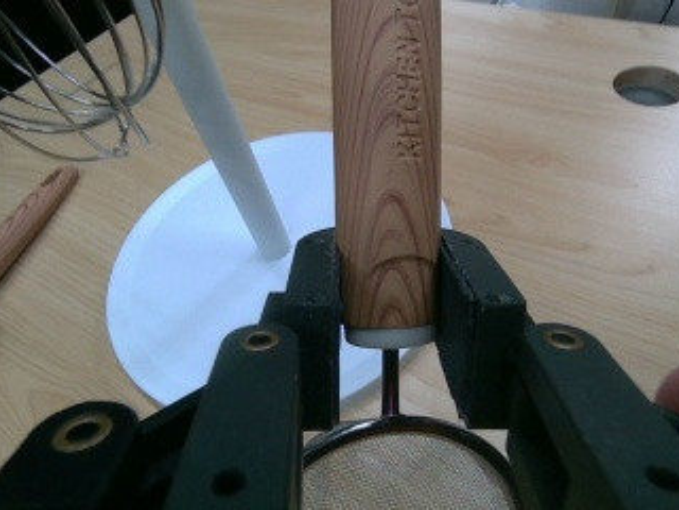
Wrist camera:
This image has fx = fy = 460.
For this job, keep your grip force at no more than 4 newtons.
Q: Estimate depth: the surface at 151,479.
A: 0.062 metres
Q: The surface at 548,277 or the handle seen at 389,160: which one is farther away from the camera?
A: the surface at 548,277
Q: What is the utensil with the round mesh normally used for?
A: Straining or sifting food.
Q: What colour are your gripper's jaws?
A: My gripper's jaws are black.
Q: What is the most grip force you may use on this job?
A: I may use at most 4 newtons of grip force.
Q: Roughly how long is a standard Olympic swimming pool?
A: A standard Olympic swimming pool is 50 metres long.
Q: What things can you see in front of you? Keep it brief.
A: A gripped strainer, a whisk, a stand, another handle and a table.
